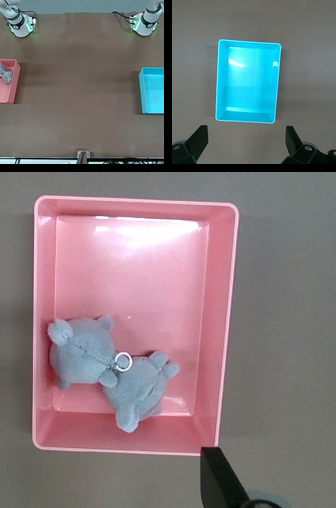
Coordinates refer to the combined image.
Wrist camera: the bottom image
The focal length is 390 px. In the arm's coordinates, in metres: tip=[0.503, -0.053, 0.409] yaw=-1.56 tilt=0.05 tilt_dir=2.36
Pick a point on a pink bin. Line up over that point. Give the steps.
Pink bin: at (139, 264)
Spot straight below the gripper: (111, 313)
Error right in the picture: about 0.042 m
Error up in the picture: about 0.072 m
Picture right, in the arm's axes = (cos(yaw), sin(yaw)) = (cos(-1.56), sin(-1.56)) = (0.011, -1.000)
Picture up, in the arm's axes = (-sin(yaw), cos(yaw)) = (1.000, 0.011)
Move = error right * picture right + error up * picture up = 0.042 * (0.011, -1.000) + 0.072 * (1.000, 0.011) = (0.072, -0.041) m
New position = tip + move = (0.503, -0.053) + (0.072, -0.041) = (0.575, -0.094) m
Distance to move = sqrt(0.072^2 + (-0.041)^2) = 0.083 m
Lined up to begin with (within 0.02 m)? 0.083 >= 0.02, so no
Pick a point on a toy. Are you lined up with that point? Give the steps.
Toy: at (105, 368)
Spot straight below the gripper: (111, 313)
Error right in the picture: about -0.008 m
Error up in the picture: about -0.067 m
Picture right, in the arm's axes = (cos(yaw), sin(yaw)) = (cos(-1.56), sin(-1.56)) = (0.011, -1.000)
Picture up, in the arm's axes = (-sin(yaw), cos(yaw)) = (1.000, 0.011)
Move = error right * picture right + error up * picture up = -0.008 * (0.011, -1.000) + (-0.067) * (1.000, 0.011) = (-0.067, 0.007) m
New position = tip + move = (0.503, -0.053) + (-0.067, 0.007) = (0.436, -0.046) m
Distance to move = sqrt((-0.067)^2 + 0.007^2) = 0.067 m
Lined up (within 0.02 m)? 0.067 >= 0.02, so no
